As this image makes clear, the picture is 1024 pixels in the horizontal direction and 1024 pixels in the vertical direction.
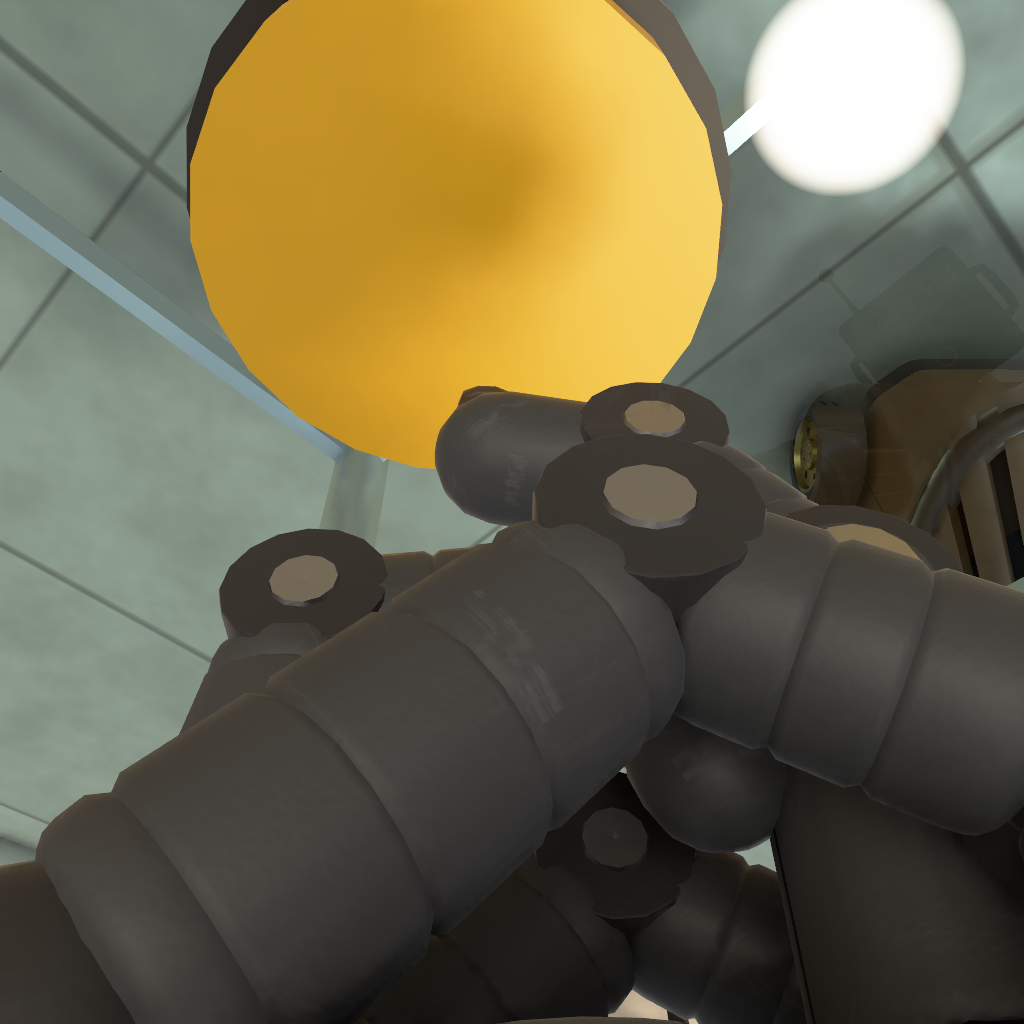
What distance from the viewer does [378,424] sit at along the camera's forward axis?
0.19 metres

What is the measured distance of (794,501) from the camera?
10.1cm

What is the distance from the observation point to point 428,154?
0.510 feet

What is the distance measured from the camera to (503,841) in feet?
0.17

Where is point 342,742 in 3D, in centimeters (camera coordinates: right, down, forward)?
(-0.9, 1.3, 4.9)

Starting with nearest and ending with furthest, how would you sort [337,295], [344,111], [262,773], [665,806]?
[262,773] → [665,806] → [344,111] → [337,295]

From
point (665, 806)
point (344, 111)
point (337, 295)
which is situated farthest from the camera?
point (337, 295)

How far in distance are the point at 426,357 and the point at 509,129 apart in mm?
48

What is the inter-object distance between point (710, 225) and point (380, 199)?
0.201 ft

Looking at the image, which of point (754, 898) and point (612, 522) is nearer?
point (612, 522)

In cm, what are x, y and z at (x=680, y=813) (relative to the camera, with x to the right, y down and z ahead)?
(1.5, 2.7, 8.0)

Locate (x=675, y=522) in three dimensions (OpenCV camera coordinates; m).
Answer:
(0.012, 0.001, 0.064)

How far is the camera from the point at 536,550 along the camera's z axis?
61mm

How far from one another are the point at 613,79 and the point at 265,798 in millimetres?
138

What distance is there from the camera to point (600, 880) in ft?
0.30

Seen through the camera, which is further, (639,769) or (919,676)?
(639,769)

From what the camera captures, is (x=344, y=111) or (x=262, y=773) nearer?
(x=262, y=773)

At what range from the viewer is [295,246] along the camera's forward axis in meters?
0.17

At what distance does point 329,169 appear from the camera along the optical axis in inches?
6.17

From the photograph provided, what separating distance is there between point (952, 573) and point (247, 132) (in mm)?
138

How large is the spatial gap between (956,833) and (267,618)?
63 millimetres

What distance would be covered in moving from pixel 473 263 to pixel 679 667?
0.404 feet

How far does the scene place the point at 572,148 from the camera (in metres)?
0.15
